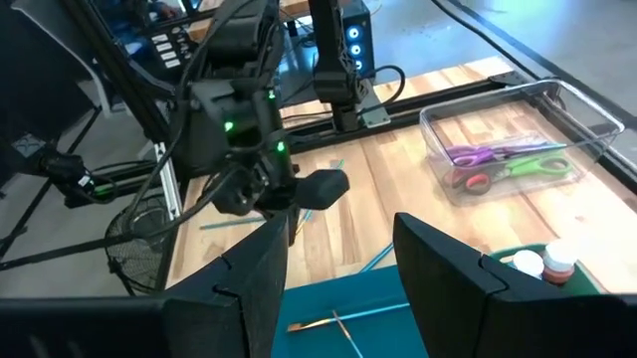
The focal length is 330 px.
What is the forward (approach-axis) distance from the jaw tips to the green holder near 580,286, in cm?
19cm
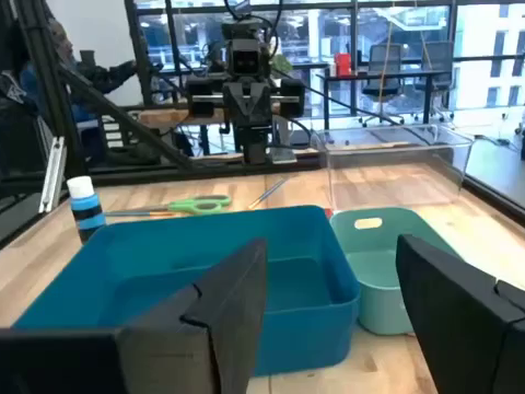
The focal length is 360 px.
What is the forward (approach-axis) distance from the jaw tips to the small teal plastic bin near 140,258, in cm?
27cm
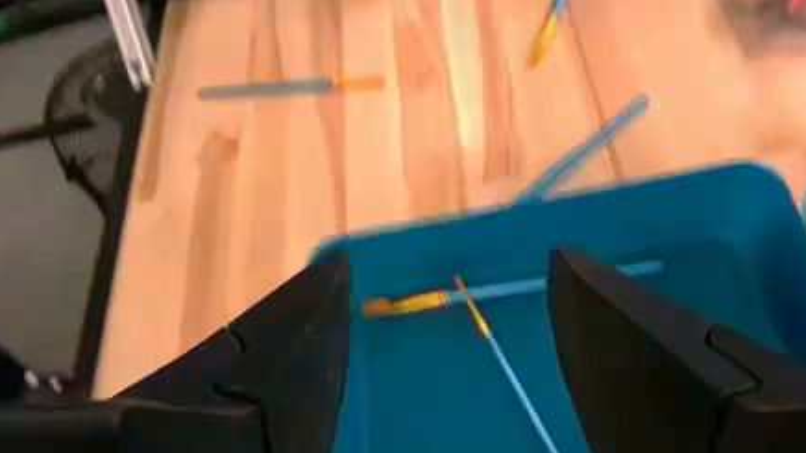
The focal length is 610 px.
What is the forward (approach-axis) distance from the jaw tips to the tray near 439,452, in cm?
17cm
